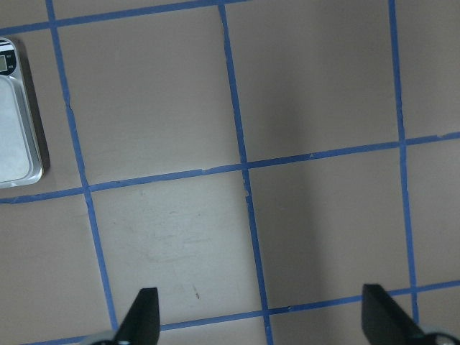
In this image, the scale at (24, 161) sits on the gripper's left.
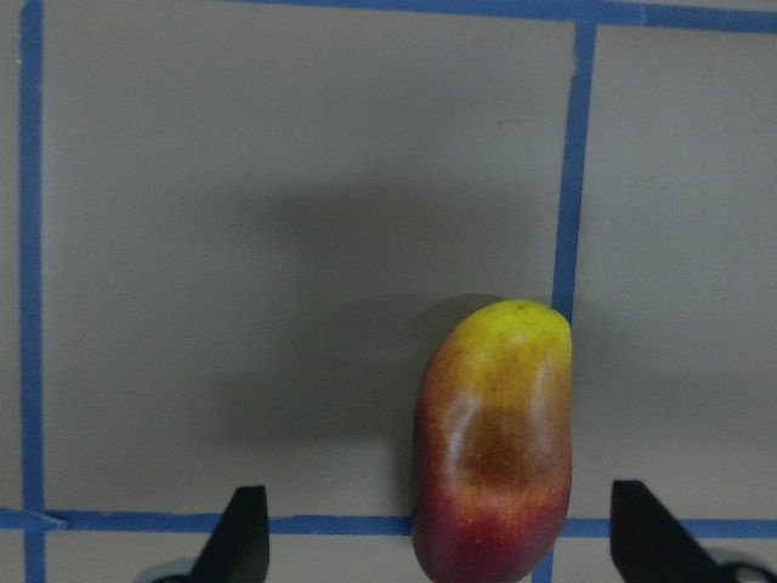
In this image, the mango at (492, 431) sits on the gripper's right.
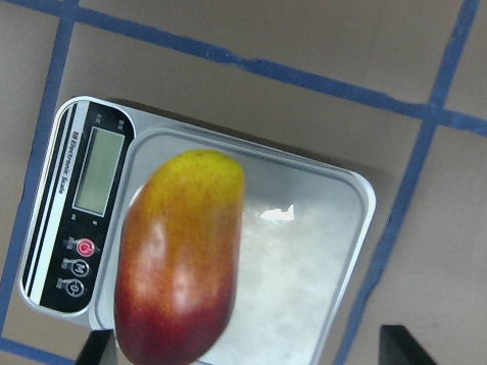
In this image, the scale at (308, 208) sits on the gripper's right.
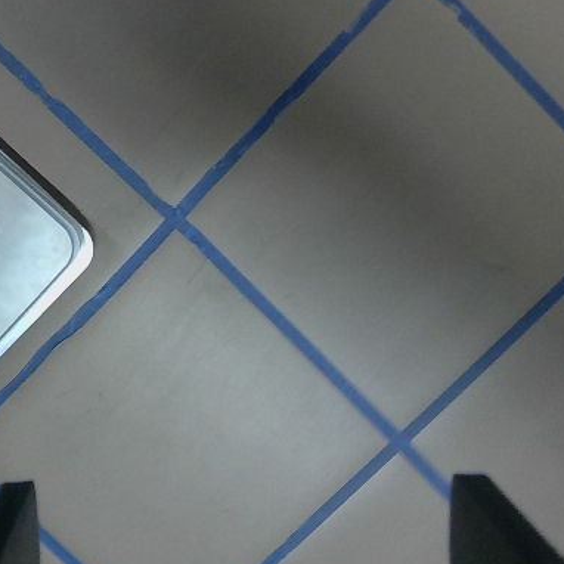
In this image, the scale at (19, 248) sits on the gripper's left.
